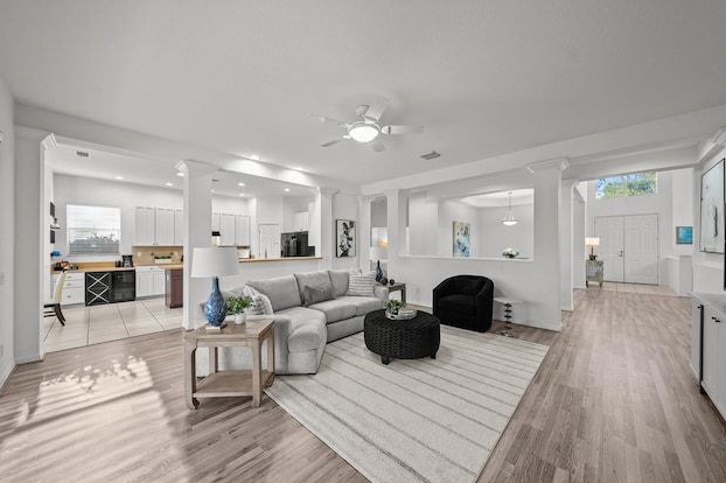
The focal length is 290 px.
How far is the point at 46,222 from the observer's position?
348cm

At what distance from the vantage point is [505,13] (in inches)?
74.5

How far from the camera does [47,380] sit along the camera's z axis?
9.46 ft

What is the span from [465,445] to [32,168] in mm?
5001

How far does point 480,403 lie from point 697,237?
466 cm

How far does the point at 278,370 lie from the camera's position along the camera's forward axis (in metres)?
2.92

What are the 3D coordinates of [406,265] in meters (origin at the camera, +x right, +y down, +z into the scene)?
(0.97, 0.53, 6.51)

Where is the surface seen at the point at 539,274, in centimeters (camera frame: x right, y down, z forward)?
(277, 52, 459)

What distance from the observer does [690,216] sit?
26.1 ft

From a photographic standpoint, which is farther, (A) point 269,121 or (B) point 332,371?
(A) point 269,121

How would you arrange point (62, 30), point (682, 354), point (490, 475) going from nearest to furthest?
1. point (490, 475)
2. point (62, 30)
3. point (682, 354)

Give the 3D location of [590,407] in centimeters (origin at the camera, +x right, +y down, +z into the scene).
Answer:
(185, 136, 239)

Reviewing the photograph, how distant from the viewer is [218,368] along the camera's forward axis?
2.91 metres

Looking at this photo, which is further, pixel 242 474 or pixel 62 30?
pixel 62 30

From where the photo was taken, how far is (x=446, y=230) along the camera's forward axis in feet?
29.0

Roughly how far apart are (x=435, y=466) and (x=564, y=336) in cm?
343

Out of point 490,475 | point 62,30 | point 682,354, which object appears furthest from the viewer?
point 682,354

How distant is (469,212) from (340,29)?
9.09 meters

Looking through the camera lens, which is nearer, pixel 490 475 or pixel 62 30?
pixel 490 475

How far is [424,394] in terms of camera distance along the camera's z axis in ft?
8.42

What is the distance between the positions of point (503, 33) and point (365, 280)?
3.63 m

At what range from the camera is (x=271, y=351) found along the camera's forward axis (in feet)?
9.04

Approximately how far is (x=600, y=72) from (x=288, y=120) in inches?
123
